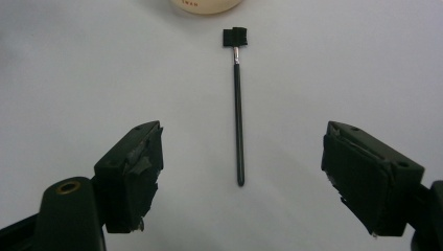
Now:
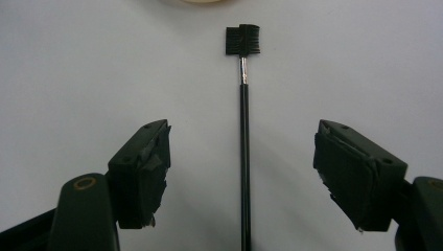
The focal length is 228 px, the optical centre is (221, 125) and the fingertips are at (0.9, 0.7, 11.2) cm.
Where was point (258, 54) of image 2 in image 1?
[246, 46]
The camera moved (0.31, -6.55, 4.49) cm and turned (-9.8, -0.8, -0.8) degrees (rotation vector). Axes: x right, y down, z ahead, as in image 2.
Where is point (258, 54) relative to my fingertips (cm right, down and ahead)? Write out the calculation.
Same point in image 1: (246, 46)
Lens distortion: small
With the camera's turn undone = (246, 46) rotated by (9.8, 0.8, 0.8) degrees = (253, -1)
Disparity in y = -1 − 54 = -55 px
Pixels from centre = -1 − 125 = -126 px
Depth = (focal length × move down − pixels from centre × move ahead) ÷ disparity = (228 × (-6.55) − (-126) × 4.49) ÷ (-55) = (-1493.4 − (-565.74)) ÷ (-55) = -927.66 ÷ (-55) = 16.9 cm
Right of the camera = (x − centre x) × depth ÷ focal length = (258 − 221) × 16.9 ÷ 228 = 2.7 cm
Down from the camera = (y − centre y) × depth ÷ focal length = (54 − 125) × 16.9 ÷ 228 = -5.3 cm
From the fingertips = (right, down, depth) − fingertips = (2.7, -5.3, 16.9) − (0.9, 0.7, 11.2) = (1.8, -6.0, 5.7) cm
Would the fingertips close on that exact spot? no
